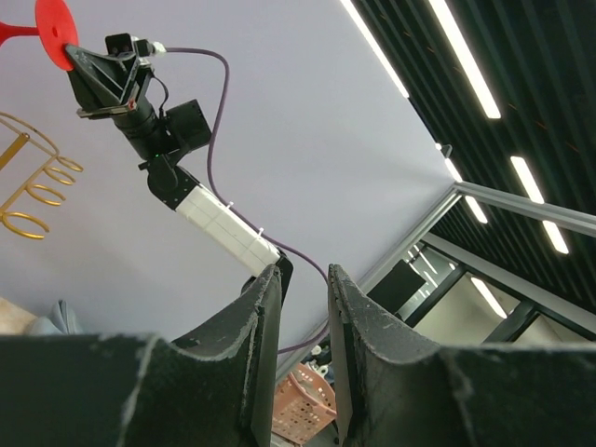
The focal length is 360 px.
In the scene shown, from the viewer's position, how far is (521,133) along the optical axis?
2.617 m

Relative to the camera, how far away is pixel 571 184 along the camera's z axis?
254.5cm

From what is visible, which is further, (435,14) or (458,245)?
(458,245)

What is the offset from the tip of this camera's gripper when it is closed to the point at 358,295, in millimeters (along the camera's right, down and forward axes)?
(16, 2, -43)

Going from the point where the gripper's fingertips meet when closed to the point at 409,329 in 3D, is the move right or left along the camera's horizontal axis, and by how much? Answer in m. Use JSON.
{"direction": "right", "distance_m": 0.024}

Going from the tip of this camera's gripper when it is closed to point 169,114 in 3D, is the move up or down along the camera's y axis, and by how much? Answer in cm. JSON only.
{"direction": "up", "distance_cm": 18.5}

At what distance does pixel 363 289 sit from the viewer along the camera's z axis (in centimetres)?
102.7

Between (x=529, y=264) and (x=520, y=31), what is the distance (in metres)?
2.972

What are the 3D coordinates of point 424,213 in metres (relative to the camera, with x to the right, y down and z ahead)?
(0.351, -0.030, 1.052)

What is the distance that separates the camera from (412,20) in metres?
2.548

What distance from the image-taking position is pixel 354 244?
0.999m

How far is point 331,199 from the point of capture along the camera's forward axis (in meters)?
0.932

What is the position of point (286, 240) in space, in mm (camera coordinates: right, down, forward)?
(-42, 42, 924)

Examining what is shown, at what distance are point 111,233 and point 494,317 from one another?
4.716 metres

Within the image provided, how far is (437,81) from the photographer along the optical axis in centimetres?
281.7

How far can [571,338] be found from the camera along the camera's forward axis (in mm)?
3920

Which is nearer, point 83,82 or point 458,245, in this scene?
point 83,82

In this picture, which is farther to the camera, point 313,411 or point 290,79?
point 313,411

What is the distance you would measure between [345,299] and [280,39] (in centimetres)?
79.3

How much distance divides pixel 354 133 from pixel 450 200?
0.368m

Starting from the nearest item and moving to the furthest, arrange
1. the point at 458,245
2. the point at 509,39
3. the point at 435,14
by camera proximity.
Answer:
the point at 509,39, the point at 435,14, the point at 458,245

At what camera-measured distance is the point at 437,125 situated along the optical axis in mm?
3370

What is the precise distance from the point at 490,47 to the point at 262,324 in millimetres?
2532

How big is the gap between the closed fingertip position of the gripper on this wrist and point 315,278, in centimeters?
84.4

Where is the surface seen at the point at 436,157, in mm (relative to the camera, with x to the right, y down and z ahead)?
(371, -184, 1008)

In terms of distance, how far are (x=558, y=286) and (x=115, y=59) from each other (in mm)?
4740

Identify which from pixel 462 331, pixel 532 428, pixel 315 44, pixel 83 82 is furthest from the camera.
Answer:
pixel 462 331
